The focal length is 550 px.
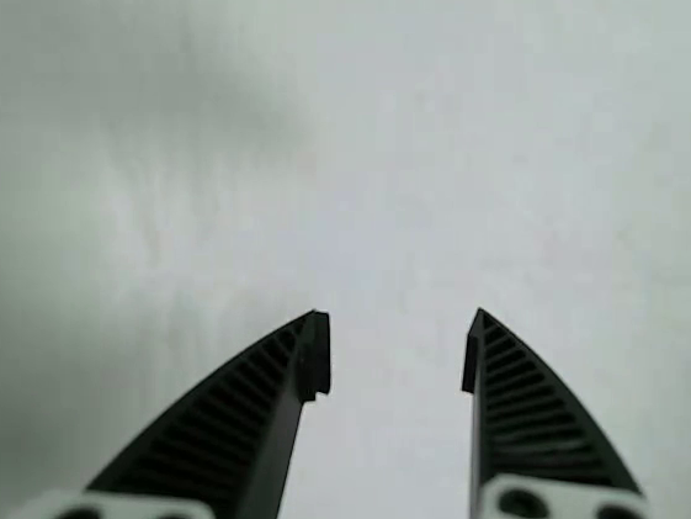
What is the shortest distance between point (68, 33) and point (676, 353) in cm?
23.1

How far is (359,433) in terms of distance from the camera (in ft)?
0.723

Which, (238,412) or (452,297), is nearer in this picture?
(238,412)

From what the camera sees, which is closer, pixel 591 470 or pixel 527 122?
pixel 591 470

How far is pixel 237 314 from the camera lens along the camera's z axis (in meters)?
0.202

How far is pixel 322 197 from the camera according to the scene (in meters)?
0.185

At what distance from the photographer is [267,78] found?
0.170m

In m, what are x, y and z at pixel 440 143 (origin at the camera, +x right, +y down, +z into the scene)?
(0.030, -0.037, 0.177)

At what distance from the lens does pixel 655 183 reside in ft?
0.591

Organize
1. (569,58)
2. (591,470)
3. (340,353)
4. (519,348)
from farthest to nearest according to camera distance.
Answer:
(340,353) → (569,58) → (519,348) → (591,470)

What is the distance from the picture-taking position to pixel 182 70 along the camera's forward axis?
170 mm

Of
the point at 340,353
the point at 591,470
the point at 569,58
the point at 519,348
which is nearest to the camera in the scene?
the point at 591,470

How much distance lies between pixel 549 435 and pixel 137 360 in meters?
0.163

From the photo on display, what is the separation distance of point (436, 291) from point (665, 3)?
112mm

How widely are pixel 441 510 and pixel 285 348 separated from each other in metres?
0.153

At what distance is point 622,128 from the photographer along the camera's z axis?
6.85 inches

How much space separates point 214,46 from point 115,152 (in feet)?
0.156

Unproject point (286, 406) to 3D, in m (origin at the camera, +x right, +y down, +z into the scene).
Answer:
(-0.011, 0.028, 0.107)

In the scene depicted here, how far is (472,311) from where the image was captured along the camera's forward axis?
0.199m

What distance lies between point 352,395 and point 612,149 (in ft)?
0.411

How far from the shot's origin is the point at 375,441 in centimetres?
22.2

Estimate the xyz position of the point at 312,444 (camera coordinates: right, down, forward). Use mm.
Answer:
(-13, 73, 222)
